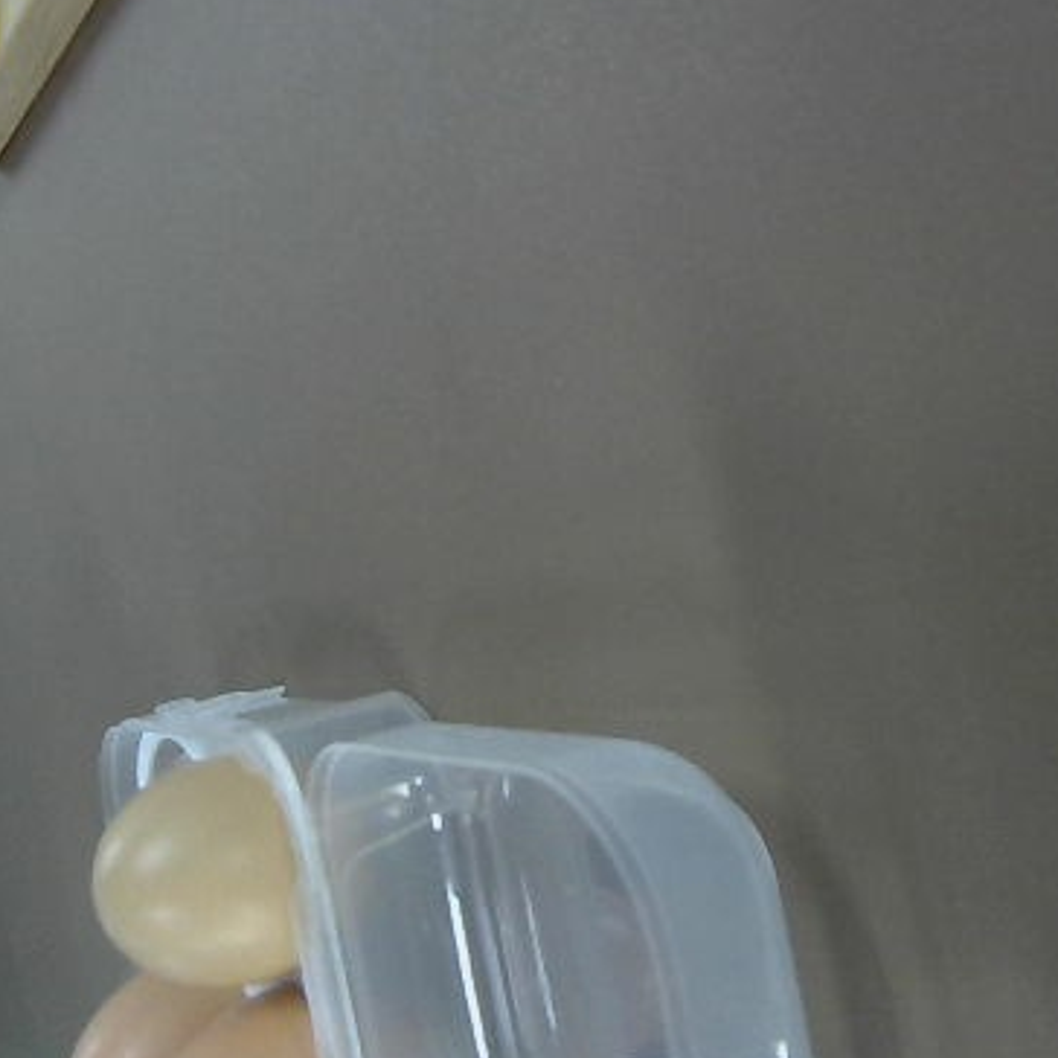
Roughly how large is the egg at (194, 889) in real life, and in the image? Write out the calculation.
Physical span ≈ 3.9 cm
Endpoints: (190, 766), (198, 984)
Span in pixels = sqrt((198 - 190)^2 + (984 - 766)^2) = 218 px
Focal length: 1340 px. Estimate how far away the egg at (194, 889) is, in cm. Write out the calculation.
Depth = focal length * physical span / span in pixels = 1340 * 3.9 / 218 = 24.0 cm
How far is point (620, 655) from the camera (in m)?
0.22
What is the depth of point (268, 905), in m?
0.24
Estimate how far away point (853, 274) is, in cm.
17.1
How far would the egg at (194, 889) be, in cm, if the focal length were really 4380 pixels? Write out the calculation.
Depth = focal length * physical span / span in pixels = 4380 * 3.9 / 218 = 78.4 cm
